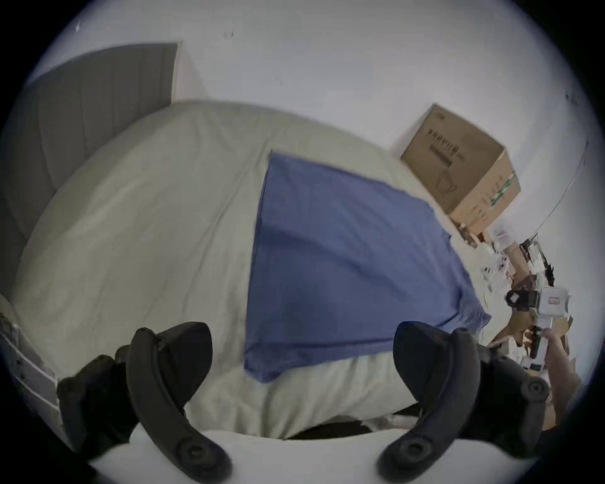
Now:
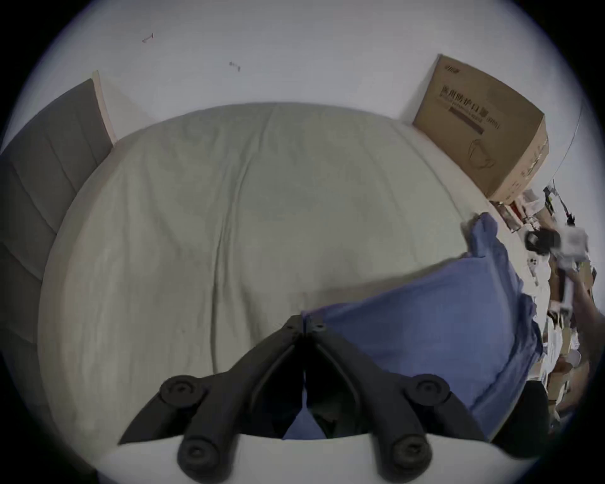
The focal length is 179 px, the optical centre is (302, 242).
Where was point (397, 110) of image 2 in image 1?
[388, 142]
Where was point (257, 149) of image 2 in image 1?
[282, 134]
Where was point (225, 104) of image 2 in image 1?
[264, 106]
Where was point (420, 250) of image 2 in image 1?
[363, 196]
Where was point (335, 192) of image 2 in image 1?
[319, 161]
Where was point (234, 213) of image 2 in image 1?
[265, 152]
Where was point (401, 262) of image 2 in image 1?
[348, 194]
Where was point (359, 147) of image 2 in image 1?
[344, 151]
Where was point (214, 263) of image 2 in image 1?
[251, 162]
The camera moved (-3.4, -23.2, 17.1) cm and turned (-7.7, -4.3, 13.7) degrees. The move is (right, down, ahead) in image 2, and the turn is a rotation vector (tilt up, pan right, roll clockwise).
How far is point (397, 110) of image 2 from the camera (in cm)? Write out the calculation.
Same point in image 1: (388, 142)
Lens distortion: too large to triangulate
Depth ≈ 67.4 cm
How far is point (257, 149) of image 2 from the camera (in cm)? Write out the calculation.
Same point in image 1: (282, 134)
Lens distortion: too large to triangulate
Depth ≈ 33.5 cm
